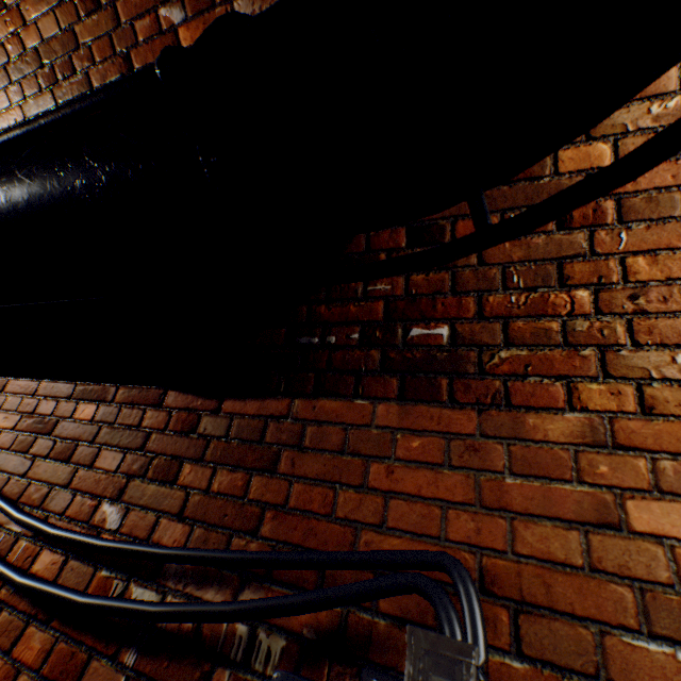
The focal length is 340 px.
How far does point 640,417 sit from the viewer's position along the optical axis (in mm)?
867

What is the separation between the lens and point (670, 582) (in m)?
0.71

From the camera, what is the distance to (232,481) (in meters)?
1.18

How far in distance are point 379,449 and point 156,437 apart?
0.93 metres

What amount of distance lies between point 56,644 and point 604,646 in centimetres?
147

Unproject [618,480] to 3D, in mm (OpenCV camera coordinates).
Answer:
(679, 341, 831)

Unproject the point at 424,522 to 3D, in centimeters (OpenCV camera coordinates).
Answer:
(23, 49, 92)

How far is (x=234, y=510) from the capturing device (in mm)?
1118

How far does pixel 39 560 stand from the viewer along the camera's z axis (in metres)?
1.24

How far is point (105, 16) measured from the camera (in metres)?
1.65

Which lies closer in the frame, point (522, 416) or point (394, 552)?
point (394, 552)

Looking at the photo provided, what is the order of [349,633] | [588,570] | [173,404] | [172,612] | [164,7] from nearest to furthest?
[588,570]
[349,633]
[172,612]
[173,404]
[164,7]

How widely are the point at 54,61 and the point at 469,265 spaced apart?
2.44 meters

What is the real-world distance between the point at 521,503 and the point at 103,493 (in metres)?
1.47

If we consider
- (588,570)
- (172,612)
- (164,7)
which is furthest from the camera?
(164,7)

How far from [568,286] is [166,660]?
155 centimetres

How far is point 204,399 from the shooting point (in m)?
1.40

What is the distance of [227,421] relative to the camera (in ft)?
4.30

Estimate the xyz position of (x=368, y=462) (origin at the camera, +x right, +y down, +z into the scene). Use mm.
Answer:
(87, 377, 1055)

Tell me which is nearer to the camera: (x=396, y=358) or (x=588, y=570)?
(x=588, y=570)

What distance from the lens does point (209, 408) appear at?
1.37m

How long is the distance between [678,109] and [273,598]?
5.73 feet

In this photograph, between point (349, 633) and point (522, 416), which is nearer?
point (349, 633)
